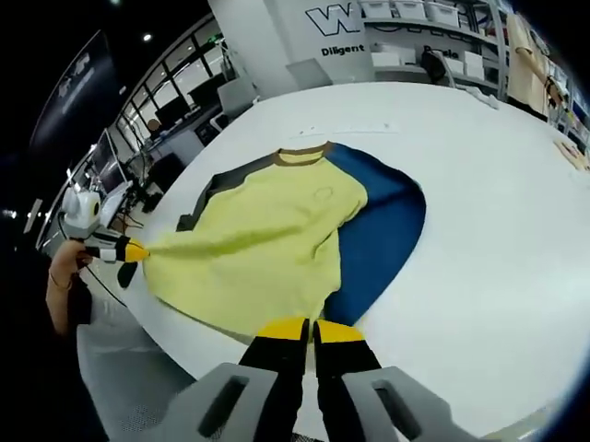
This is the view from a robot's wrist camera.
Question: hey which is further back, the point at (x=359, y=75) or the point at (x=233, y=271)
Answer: The point at (x=359, y=75).

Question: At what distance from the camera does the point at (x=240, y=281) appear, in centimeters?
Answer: 23.4 centimeters.

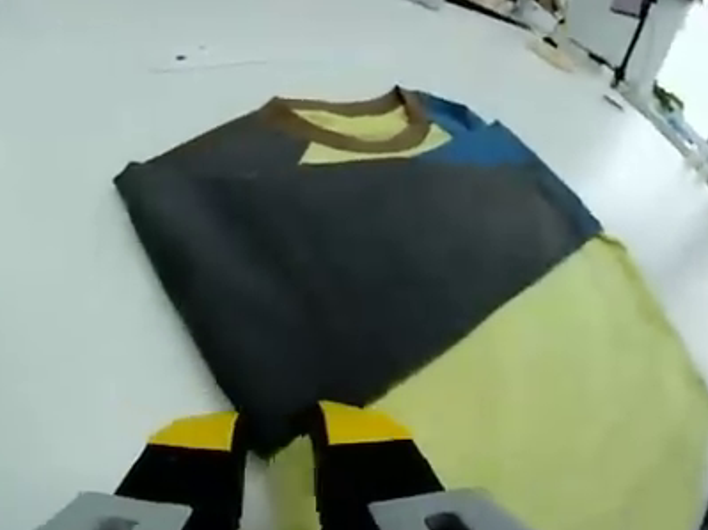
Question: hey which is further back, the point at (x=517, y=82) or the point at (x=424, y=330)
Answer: The point at (x=517, y=82).

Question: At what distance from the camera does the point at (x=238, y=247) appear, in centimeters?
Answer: 15.7 centimeters.

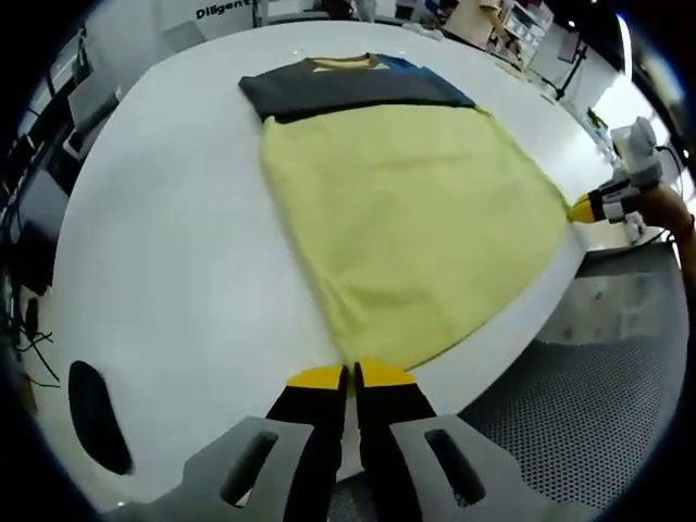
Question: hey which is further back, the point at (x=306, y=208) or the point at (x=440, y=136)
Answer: The point at (x=440, y=136).

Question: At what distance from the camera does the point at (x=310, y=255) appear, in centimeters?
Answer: 14.4 centimeters.

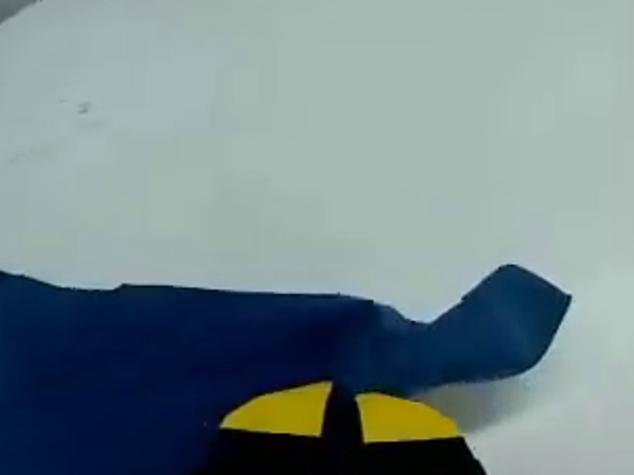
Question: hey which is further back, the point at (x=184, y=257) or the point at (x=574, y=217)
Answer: The point at (x=184, y=257).

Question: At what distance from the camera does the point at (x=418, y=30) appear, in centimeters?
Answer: 31.0 centimeters.

